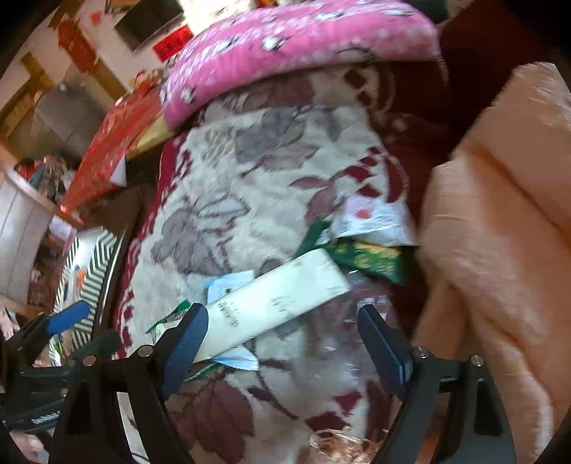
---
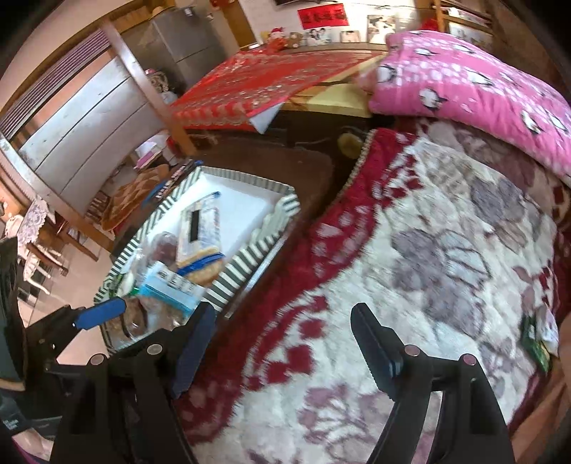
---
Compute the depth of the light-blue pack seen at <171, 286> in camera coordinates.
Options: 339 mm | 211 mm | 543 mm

211 mm

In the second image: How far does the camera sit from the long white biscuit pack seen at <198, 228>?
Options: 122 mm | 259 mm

259 mm

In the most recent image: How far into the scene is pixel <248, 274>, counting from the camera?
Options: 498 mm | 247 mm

247 mm

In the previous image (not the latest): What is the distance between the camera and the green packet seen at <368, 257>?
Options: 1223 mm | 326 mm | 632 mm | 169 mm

169 mm

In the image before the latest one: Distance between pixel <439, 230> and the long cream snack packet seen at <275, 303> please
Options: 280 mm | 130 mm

130 mm

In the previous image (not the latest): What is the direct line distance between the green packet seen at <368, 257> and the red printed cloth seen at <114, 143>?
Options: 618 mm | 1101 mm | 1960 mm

1101 mm

